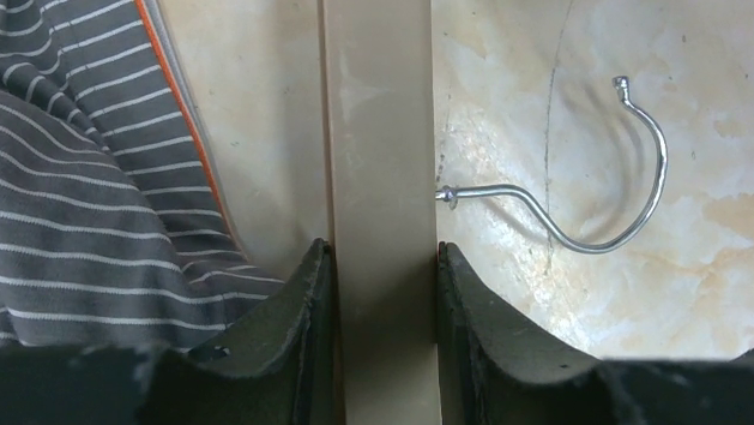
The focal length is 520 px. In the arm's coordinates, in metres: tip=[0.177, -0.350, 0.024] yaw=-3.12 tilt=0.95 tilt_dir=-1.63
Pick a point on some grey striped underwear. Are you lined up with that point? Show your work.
Grey striped underwear: pixel (54, 243)
Going straight down, the gripper lands at: (389, 257)
Gap right in the picture ≈ -0.087 m
Gap up in the picture ≈ 0.005 m
Picture right, in the arm's axes = (cos(yaw), sin(yaw)) = (cos(-3.12), sin(-3.12)) = (-1.000, -0.022)
Picture up, in the arm's axes = (-sin(yaw), cos(yaw)) = (0.022, -1.000)
Move = gap right × picture right + gap up × picture up = -0.087 × (-1.000, -0.022) + 0.005 × (0.022, -1.000) = (0.087, -0.003) m
Target = tip + move = (0.177, -0.350) + (0.087, -0.003) = (0.264, -0.353) m
Length of the move = √(0.087² + (-0.003)²) = 0.087 m
Lined up (within 0.02 m)? 0.087 ≥ 0.02, so no
